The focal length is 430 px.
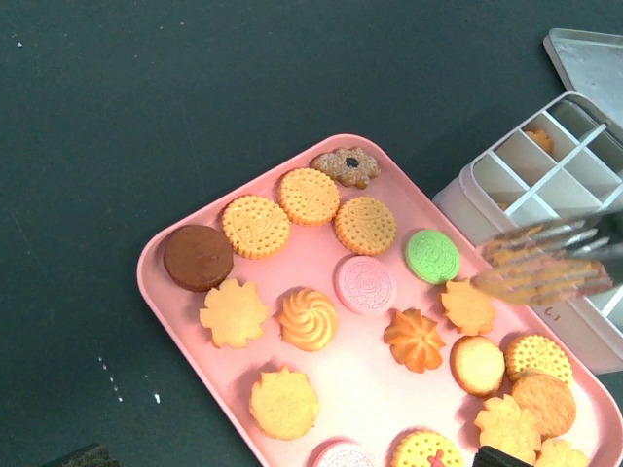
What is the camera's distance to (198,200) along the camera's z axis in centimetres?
30.5

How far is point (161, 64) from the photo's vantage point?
35.2 cm

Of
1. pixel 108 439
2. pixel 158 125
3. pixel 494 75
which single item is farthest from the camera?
pixel 494 75

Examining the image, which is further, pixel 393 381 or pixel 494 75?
pixel 494 75

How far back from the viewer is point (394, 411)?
27.3cm

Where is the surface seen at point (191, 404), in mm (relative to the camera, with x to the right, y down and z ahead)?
(-71, 101, 245)

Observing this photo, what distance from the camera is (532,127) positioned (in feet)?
1.247

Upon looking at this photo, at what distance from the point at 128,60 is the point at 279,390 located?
28.9 centimetres

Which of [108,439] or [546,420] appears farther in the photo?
[546,420]

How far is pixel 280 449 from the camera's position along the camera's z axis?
0.802 feet

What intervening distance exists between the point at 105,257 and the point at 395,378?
0.207 meters

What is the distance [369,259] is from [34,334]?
221 millimetres

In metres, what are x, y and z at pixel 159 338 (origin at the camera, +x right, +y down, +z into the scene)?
(-0.094, 0.065, 0.257)

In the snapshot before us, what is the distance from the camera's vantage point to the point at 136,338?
253mm

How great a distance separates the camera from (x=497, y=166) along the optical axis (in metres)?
0.335

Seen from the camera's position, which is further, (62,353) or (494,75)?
(494,75)

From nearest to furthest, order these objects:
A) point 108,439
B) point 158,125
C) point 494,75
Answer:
point 108,439 → point 158,125 → point 494,75

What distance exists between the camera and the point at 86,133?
1.003 feet

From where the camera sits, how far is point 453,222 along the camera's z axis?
1.124ft

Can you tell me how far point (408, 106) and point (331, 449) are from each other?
30.4cm

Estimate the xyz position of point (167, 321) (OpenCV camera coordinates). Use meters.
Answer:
(-0.089, 0.055, 0.258)

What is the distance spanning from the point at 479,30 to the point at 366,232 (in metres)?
0.328

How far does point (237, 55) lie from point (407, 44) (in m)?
0.185
